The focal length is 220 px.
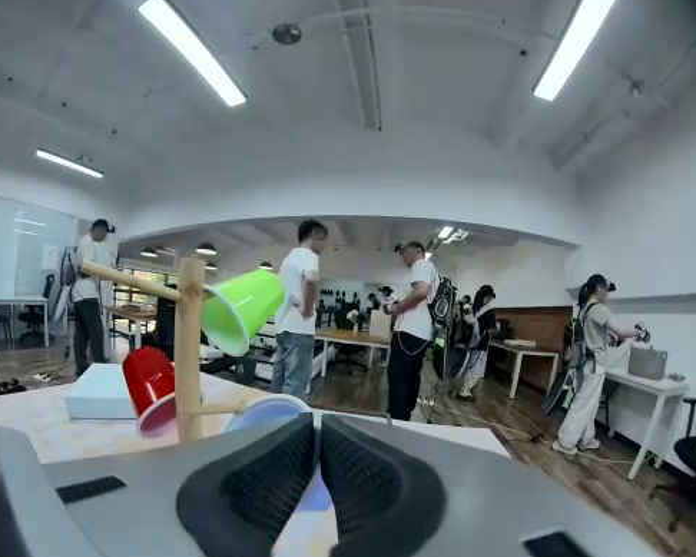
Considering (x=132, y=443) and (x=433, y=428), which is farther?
(x=433, y=428)

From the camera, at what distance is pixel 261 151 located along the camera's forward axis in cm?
308.0

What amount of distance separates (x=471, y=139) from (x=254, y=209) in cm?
331.1

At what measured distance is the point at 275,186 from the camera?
2.997 m

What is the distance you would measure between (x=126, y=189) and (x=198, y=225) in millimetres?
2643

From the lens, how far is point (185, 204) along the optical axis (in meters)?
3.191

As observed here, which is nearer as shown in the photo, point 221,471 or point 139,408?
point 221,471

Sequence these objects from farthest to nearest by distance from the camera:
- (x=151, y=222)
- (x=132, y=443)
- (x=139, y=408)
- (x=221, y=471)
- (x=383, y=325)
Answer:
(x=151, y=222), (x=383, y=325), (x=132, y=443), (x=139, y=408), (x=221, y=471)

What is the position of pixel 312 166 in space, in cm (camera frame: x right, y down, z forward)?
(-46.4, -161.5, 295.9)

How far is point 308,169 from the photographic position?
9.717 ft

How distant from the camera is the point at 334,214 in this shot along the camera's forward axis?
9.367 feet

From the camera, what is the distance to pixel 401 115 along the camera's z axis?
2.752 meters

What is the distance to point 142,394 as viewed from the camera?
0.120 metres

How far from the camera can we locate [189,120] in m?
2.653

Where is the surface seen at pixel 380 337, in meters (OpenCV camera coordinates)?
(0.413, 0.724, 2.643)

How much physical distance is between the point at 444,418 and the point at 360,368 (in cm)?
173.9

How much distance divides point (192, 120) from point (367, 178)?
303.1 centimetres

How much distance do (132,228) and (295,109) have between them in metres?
4.152

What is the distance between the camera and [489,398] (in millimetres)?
2924

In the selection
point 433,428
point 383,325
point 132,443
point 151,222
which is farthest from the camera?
point 151,222

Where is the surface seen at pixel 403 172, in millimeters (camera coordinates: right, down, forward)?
(751, -1414, 2806)

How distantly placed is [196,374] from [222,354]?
2068mm

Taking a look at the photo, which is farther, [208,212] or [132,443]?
[208,212]
